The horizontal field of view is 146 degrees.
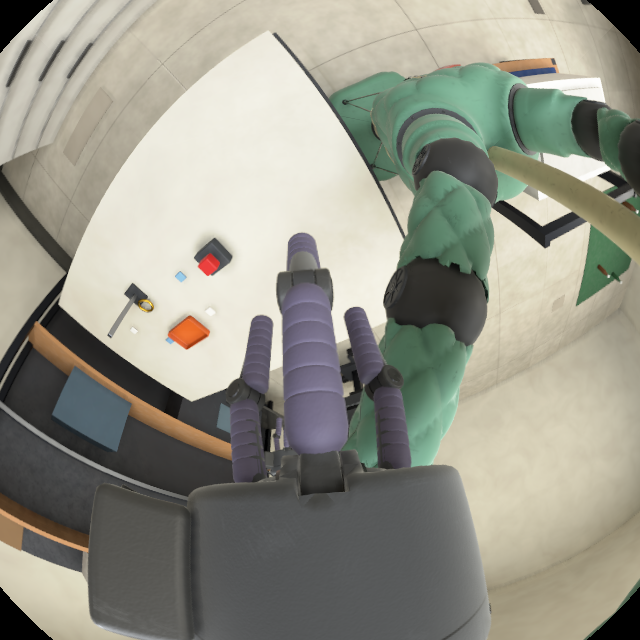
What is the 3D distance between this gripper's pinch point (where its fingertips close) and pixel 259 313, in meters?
0.830

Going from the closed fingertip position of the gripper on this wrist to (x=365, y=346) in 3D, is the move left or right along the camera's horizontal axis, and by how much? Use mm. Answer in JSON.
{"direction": "right", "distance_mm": 30}

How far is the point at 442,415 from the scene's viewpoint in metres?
0.180

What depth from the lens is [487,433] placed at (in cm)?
275.0

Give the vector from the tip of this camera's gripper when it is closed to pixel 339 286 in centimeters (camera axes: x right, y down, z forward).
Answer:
(7.4, -11.0, 72.7)

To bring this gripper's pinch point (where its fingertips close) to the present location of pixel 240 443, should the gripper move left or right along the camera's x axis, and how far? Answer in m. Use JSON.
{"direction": "left", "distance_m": 0.026}

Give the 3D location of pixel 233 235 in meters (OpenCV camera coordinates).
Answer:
(-0.263, -0.257, 0.705)

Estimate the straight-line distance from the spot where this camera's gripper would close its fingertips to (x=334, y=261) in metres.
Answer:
0.683

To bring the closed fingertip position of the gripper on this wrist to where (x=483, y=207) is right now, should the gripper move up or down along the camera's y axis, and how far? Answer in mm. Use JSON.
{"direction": "up", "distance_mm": 111}

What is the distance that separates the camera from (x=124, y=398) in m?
1.195

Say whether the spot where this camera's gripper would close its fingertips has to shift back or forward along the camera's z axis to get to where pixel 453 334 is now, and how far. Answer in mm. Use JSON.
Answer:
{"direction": "forward", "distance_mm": 51}

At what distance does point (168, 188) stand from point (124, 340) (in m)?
0.869

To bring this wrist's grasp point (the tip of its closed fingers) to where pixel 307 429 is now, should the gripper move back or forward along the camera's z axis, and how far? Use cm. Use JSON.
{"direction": "back", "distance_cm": 8.7}

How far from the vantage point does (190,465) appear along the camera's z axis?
1641 millimetres

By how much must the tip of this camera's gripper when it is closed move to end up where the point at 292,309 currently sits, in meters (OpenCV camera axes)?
(0.000, 0.003, -0.069)

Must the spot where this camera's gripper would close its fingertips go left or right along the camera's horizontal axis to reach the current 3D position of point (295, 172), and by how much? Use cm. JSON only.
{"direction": "left", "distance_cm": 5.8}

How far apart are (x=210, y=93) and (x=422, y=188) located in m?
0.594

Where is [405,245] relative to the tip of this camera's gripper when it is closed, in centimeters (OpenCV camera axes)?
(9.6, -7.2, 11.2)

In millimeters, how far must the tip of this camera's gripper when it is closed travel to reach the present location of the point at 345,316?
27

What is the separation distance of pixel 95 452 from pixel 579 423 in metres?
5.146
